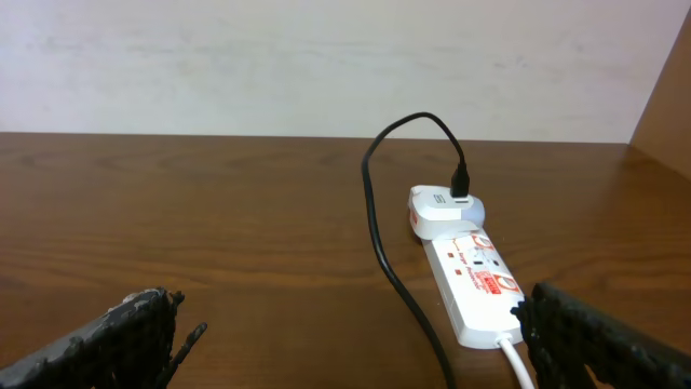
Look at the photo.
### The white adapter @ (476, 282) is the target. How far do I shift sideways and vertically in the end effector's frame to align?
111 millimeters right / 118 millimeters down.

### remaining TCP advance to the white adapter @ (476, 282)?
163 millimeters.

